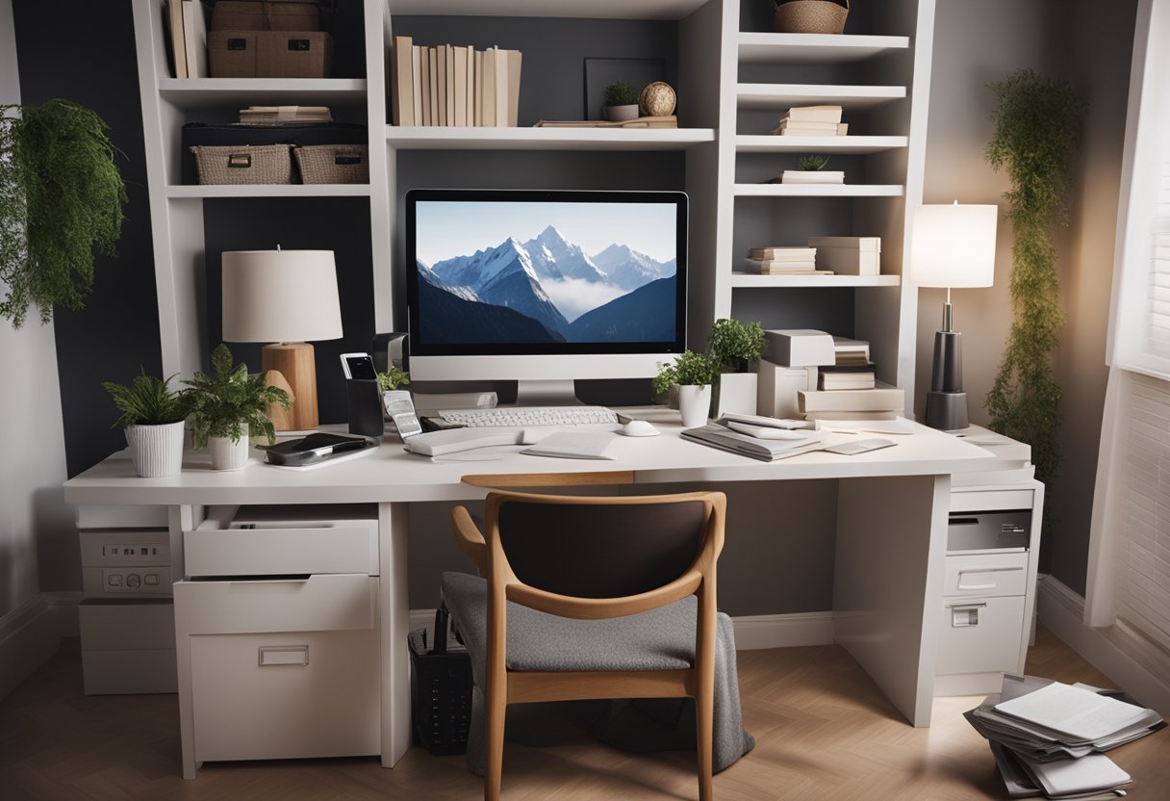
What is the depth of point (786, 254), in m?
2.86
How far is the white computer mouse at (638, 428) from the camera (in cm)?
254.9
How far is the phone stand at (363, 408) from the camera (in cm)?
247.3
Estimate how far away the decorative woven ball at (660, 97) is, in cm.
279.3
